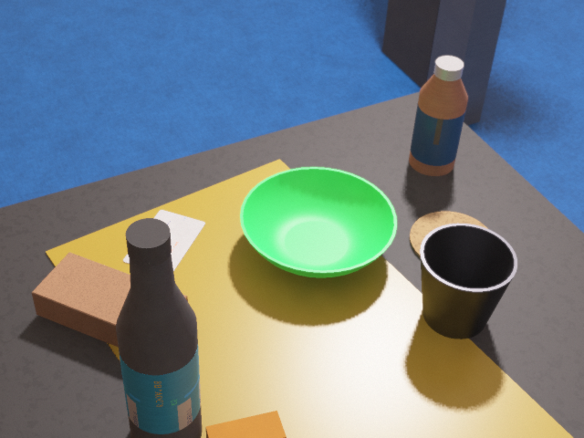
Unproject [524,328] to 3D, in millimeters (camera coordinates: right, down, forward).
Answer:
(225, 105, 863)

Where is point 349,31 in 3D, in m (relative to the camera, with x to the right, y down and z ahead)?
(0.162, -0.534, 2.540)

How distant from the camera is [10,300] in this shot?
863mm

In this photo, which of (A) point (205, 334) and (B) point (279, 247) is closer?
(A) point (205, 334)

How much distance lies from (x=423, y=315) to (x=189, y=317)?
0.954 ft

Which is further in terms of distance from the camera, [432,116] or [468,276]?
[432,116]

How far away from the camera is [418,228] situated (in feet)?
3.139

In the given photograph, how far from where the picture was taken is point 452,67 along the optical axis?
0.954 metres

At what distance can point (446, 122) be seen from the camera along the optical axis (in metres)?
0.979

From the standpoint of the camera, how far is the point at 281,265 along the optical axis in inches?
33.74

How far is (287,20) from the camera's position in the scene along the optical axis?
2571 mm

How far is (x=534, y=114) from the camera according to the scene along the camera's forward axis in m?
2.271

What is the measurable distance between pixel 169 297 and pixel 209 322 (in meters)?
0.223

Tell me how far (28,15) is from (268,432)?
82.03 inches

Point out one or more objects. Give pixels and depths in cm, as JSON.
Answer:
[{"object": "bottle", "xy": [158, 340], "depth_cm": 63.9}, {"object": "bowl", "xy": [318, 221], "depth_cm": 95.6}]

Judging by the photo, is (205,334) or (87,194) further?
(87,194)

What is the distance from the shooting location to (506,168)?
3.434ft

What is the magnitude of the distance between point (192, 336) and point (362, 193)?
1.150ft
